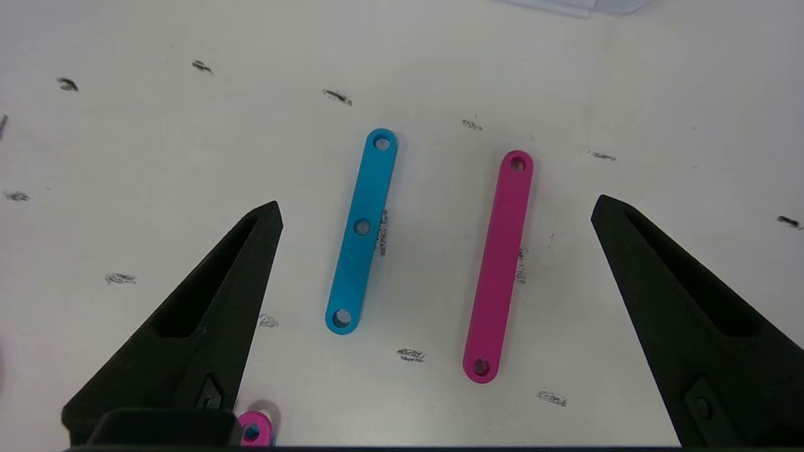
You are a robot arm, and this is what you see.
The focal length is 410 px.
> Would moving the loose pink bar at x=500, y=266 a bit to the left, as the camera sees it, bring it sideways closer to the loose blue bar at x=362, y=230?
Yes
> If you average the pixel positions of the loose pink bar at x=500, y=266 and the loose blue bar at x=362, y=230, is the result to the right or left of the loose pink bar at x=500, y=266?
Left
